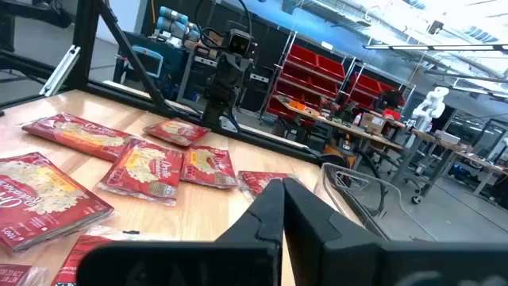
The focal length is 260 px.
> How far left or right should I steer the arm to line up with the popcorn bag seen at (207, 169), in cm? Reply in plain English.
Maybe 10.2 cm to the left.
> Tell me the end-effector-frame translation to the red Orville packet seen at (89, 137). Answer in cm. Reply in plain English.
Go 29.6 cm to the left, 8.7 cm down and 31.7 cm forward.
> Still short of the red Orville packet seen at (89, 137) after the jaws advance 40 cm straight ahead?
Nope
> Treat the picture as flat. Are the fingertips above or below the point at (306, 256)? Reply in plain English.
The fingertips appear above the point at (306, 256) in the picture.
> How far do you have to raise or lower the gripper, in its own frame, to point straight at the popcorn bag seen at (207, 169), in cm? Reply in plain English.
For the arm to point straight at the popcorn bag seen at (207, 169), its up/down shift in the end effector's frame is 16.1 cm down.
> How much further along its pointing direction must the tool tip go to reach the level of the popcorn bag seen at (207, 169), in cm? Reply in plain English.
34.6 cm forward.
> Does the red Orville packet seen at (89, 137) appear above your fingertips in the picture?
Yep.
